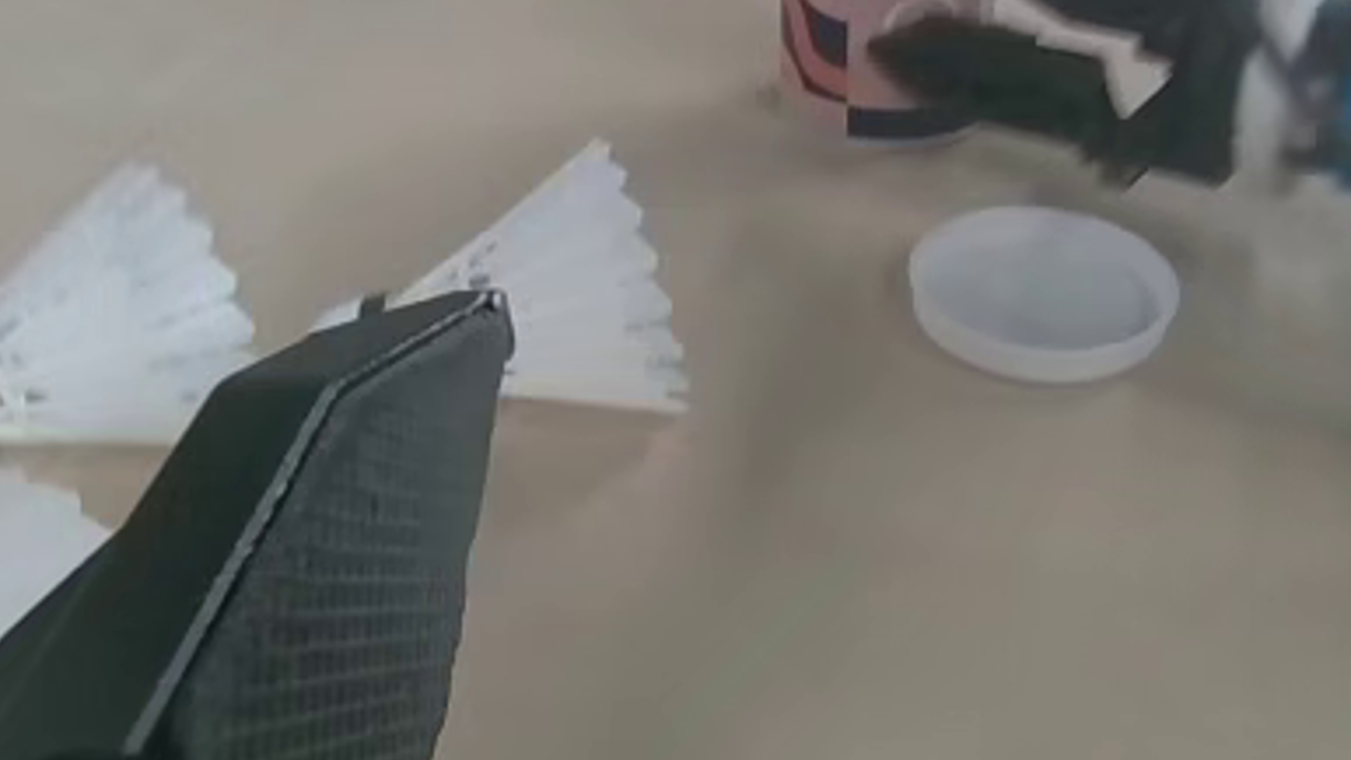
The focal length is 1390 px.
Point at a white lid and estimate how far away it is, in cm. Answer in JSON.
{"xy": [1027, 288], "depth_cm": 37.6}
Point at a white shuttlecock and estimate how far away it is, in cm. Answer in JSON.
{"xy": [117, 323], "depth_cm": 29.3}
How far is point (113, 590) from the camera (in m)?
0.061
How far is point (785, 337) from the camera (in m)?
0.355
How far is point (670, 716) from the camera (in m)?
0.248
